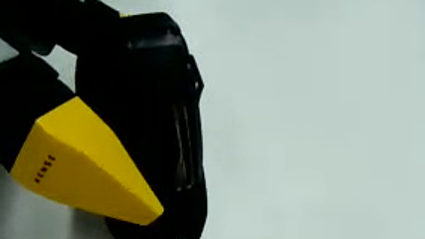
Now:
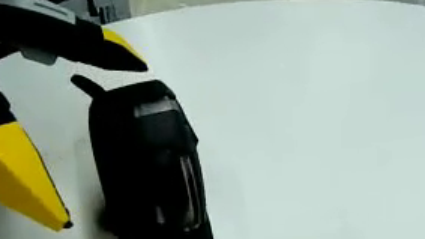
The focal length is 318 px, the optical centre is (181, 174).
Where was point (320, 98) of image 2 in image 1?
[357, 69]
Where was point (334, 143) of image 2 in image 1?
[365, 119]
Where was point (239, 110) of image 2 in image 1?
[267, 66]
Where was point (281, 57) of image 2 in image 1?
[322, 21]
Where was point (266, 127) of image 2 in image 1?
[293, 88]
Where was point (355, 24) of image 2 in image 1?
[405, 4]
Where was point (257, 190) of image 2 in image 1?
[271, 155]
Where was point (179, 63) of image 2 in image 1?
[211, 11]
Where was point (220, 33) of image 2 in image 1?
out of view
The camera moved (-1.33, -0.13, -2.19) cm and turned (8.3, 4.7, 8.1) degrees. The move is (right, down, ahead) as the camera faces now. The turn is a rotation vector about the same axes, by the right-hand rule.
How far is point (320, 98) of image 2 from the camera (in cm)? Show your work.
In image 1: (357, 69)
Lens distortion: too large to triangulate
Depth ≈ 28.2 cm
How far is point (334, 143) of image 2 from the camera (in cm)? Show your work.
In image 1: (365, 119)
Lens distortion: too large to triangulate
Depth ≈ 23.7 cm
